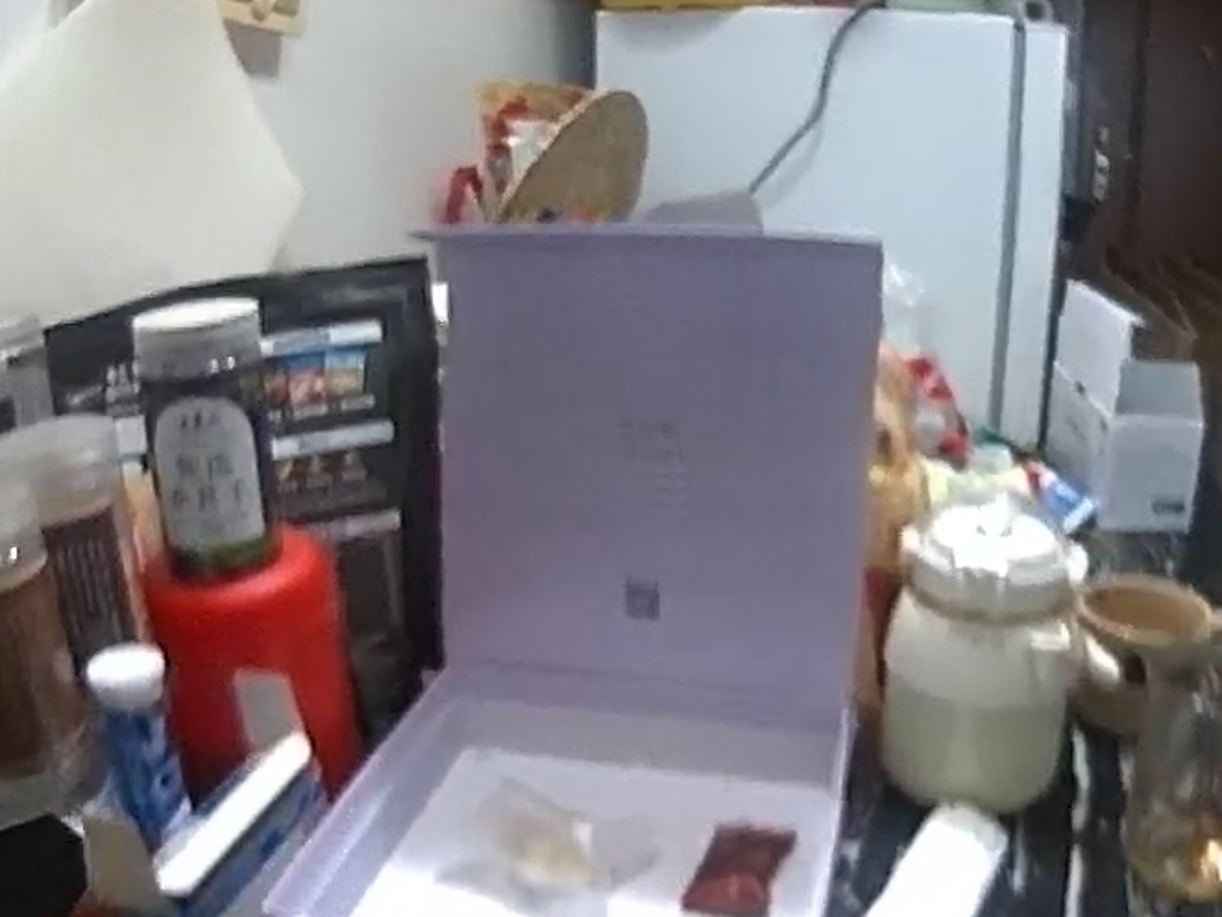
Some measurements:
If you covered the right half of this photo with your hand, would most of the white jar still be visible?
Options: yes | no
no
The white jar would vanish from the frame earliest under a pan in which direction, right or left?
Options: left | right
left
